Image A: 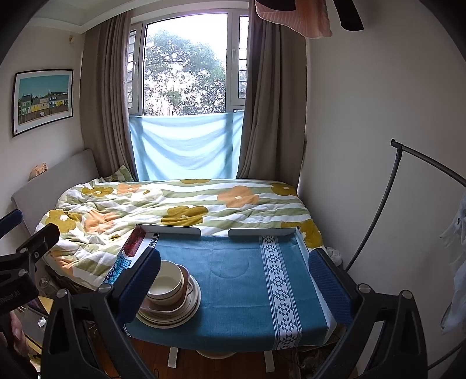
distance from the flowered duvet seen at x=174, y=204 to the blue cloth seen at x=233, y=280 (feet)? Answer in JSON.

{"value_ft": 3.0}

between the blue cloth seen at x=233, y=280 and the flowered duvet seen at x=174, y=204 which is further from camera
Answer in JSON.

{"value": "flowered duvet"}

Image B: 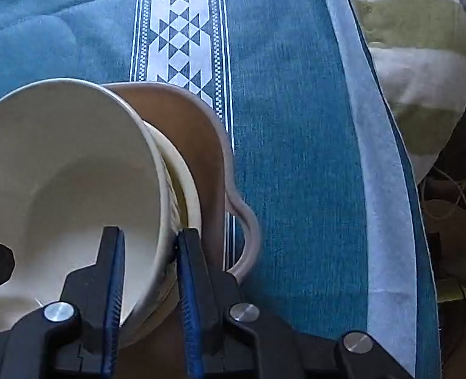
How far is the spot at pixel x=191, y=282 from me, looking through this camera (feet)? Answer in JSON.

{"value_ft": 0.3}

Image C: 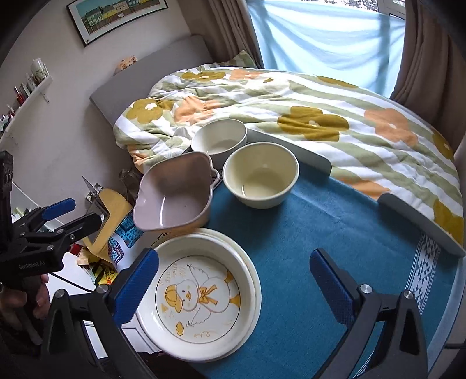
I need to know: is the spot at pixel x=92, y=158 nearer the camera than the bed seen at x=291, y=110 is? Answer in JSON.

{"value": false}

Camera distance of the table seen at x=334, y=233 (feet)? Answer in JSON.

{"value_ft": 0.8}

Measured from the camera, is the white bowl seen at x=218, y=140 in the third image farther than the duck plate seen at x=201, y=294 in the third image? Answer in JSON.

{"value": true}

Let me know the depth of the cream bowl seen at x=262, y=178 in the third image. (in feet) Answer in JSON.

{"value_ft": 1.1}

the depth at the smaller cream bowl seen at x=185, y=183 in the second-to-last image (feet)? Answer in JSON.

{"value_ft": 0.5}

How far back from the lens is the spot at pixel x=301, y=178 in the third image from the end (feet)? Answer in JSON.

{"value_ft": 6.0}

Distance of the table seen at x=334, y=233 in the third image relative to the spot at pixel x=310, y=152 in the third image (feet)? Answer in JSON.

{"value_ft": 0.5}

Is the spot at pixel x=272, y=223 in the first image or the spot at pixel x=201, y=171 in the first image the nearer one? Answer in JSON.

{"value": "spot at pixel x=272, y=223 in the first image"}

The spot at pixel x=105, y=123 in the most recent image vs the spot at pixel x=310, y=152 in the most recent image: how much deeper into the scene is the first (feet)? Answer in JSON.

{"value_ft": 2.3}

